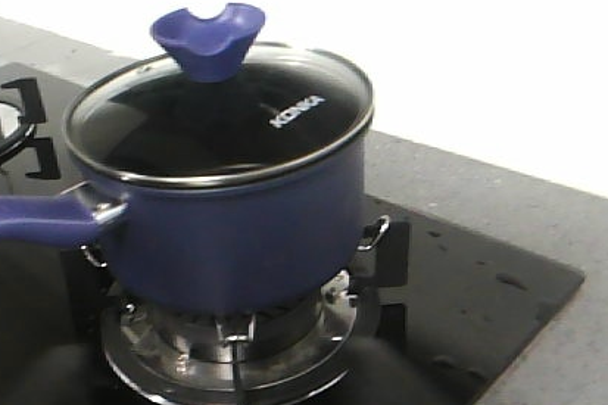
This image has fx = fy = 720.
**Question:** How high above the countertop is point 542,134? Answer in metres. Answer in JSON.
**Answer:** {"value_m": 0.034}

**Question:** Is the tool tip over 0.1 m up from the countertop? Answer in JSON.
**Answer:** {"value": true}

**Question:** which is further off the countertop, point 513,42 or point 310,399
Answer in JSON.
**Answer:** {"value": "point 513,42"}

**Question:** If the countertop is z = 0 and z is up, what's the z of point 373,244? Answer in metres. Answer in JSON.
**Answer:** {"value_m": 0.051}

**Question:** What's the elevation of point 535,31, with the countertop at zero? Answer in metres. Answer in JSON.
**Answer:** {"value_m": 0.114}

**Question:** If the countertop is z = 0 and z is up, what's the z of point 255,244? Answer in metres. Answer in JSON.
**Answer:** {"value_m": 0.106}

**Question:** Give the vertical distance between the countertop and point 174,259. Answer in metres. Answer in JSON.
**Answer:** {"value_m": 0.099}

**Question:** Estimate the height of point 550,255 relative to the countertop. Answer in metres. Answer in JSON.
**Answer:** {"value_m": 0.000}

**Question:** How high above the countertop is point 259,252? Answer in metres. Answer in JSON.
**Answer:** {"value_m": 0.101}

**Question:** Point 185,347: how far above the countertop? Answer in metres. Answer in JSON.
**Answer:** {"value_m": 0.019}

